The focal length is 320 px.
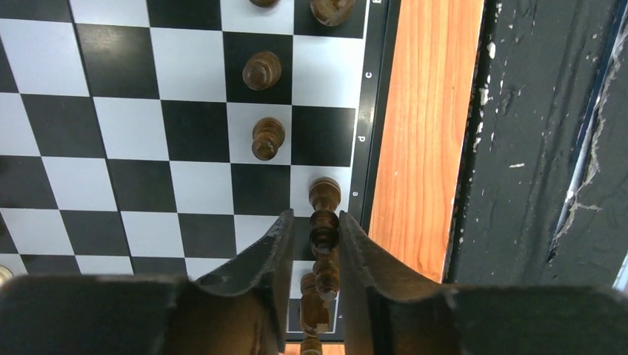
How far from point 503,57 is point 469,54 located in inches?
0.77

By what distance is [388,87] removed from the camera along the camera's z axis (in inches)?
6.12

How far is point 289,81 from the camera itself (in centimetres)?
15.2

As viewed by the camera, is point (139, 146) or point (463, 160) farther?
point (463, 160)

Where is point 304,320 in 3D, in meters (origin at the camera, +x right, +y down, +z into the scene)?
(-0.008, 0.076, 0.173)

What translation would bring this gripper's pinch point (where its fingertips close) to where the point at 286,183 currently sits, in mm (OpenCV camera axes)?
(-17, -16, 25)

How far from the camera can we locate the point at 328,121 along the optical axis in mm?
161

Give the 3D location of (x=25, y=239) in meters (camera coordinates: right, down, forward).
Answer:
(-0.171, 0.035, 0.184)

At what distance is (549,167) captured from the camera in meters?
0.19

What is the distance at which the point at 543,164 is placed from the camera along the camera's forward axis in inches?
7.57

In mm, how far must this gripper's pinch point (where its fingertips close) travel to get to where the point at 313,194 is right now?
20

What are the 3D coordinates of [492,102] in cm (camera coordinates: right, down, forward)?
(9.6, -4.3, 17.6)

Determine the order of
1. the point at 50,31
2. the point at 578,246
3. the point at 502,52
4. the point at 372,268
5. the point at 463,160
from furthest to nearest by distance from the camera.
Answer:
the point at 578,246
the point at 463,160
the point at 502,52
the point at 50,31
the point at 372,268

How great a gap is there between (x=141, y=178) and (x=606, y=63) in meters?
0.25

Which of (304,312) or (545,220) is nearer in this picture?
(304,312)

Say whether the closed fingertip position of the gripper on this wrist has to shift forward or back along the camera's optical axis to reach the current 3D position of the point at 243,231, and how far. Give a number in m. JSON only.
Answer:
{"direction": "forward", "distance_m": 0.037}

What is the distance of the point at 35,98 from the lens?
0.15 m

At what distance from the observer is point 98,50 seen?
143 millimetres

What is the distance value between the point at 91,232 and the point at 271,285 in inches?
6.49

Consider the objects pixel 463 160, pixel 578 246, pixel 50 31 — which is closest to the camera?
pixel 50 31

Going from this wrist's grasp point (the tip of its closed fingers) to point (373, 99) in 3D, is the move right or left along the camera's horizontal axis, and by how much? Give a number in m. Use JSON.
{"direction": "right", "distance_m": 0.028}

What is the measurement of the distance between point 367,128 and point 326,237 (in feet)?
0.20

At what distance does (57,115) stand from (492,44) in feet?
0.72

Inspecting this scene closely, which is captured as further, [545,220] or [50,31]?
[545,220]

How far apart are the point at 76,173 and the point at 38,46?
62 mm

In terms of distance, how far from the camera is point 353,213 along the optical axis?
18.4 centimetres

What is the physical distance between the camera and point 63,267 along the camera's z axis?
19.3cm
